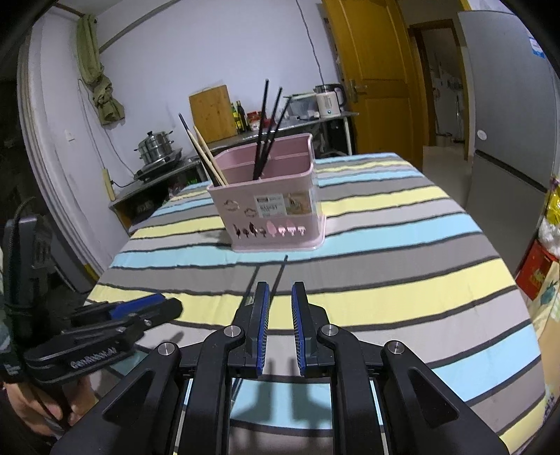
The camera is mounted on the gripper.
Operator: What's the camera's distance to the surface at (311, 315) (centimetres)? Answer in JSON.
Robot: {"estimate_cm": 9.2}
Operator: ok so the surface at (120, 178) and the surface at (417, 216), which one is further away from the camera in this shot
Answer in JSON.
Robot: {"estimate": "surface at (120, 178)"}
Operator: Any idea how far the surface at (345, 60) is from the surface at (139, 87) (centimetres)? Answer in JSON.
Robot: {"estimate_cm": 162.0}
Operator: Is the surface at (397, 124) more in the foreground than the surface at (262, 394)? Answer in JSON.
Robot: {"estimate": false}
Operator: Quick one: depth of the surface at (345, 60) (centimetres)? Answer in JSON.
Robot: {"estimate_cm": 112.5}
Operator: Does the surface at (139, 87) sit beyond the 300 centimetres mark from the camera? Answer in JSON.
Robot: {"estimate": false}
